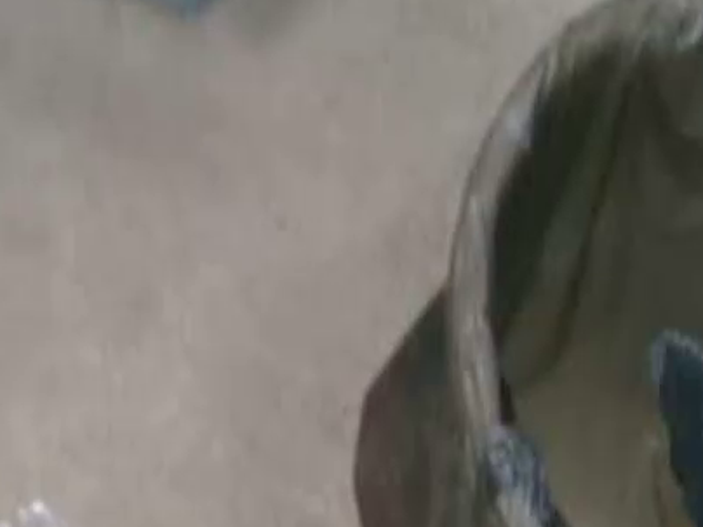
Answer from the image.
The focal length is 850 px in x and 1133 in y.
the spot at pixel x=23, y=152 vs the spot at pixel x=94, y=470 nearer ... spot at pixel x=94, y=470
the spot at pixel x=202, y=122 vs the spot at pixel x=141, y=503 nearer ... spot at pixel x=141, y=503
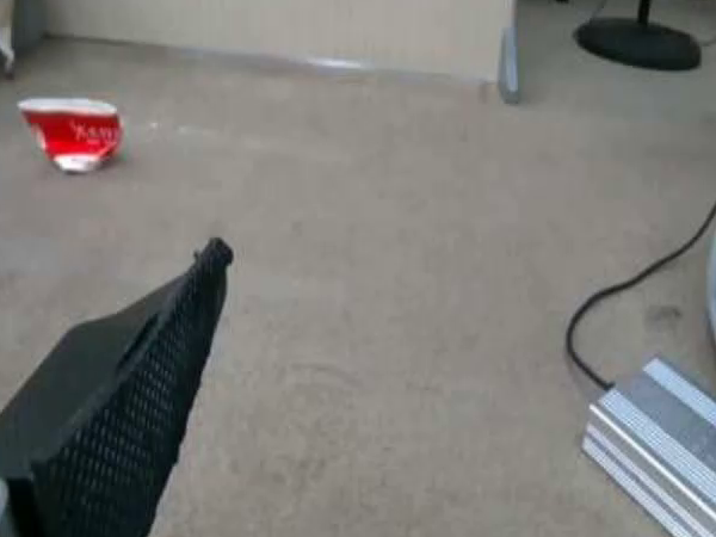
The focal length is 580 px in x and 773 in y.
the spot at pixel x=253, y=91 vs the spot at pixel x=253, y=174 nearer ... spot at pixel x=253, y=174
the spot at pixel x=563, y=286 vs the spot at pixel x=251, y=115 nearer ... spot at pixel x=563, y=286
